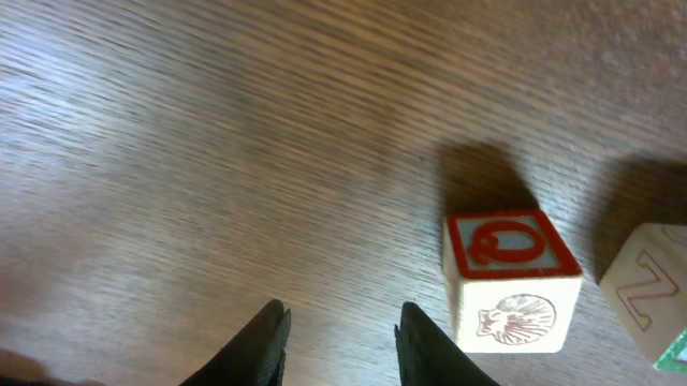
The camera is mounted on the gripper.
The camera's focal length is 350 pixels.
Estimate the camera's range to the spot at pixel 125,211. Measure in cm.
12.8 cm
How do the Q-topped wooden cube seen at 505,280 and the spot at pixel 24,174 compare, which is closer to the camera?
The Q-topped wooden cube seen at 505,280
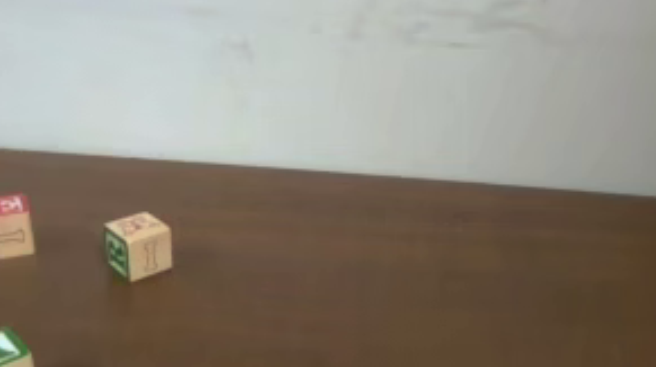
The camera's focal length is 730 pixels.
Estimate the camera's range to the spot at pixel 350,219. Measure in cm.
55.0 cm
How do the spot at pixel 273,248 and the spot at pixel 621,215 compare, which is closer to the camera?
The spot at pixel 273,248
